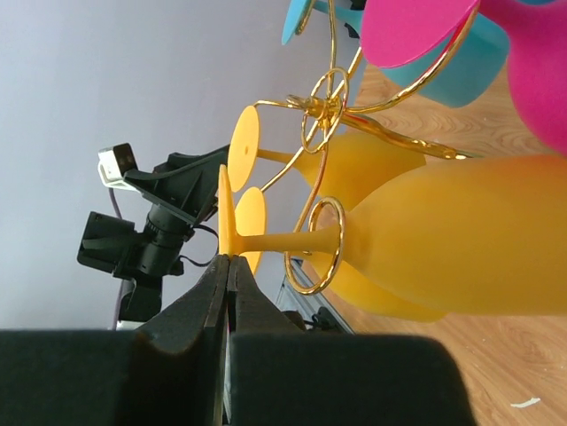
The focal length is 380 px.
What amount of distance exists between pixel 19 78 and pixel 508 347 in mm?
882

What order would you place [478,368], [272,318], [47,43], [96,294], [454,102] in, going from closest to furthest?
[272,318] → [454,102] → [478,368] → [47,43] → [96,294]

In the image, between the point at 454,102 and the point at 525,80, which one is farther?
the point at 454,102

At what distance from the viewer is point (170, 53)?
0.748 m

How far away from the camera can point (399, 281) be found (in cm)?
17.0

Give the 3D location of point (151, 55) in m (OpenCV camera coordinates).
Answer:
(-0.264, -0.316, 0.737)

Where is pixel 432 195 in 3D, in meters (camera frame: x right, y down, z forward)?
(0.063, -0.007, 0.168)

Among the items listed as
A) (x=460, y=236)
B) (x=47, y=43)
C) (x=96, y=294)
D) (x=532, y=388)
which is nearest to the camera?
(x=460, y=236)

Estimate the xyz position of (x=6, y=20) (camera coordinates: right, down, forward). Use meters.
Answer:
(-0.503, -0.350, 0.638)

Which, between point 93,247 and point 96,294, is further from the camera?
point 96,294

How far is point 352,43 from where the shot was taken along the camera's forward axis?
33.86 inches

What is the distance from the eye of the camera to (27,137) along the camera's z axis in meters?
0.706

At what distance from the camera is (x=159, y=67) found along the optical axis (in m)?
0.749

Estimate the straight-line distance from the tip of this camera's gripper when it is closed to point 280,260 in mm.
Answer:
843

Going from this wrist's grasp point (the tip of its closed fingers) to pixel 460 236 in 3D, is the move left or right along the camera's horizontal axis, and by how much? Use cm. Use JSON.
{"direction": "right", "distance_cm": 9.2}

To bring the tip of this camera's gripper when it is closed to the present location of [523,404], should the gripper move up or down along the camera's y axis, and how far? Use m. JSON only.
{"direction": "down", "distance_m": 0.181}

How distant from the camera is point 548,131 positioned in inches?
7.95

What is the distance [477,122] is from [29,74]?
0.773m

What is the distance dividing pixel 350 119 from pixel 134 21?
25.21 inches

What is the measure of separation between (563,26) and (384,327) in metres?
0.533

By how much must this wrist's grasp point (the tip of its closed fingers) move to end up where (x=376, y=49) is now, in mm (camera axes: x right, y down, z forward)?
(59, -87, 15)

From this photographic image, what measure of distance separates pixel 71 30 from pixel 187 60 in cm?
22.3

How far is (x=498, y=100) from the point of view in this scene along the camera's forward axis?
0.519 meters

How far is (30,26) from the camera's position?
2.144 ft

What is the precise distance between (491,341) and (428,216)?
0.382 m

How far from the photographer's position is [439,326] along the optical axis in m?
0.534

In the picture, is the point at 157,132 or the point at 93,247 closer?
the point at 93,247
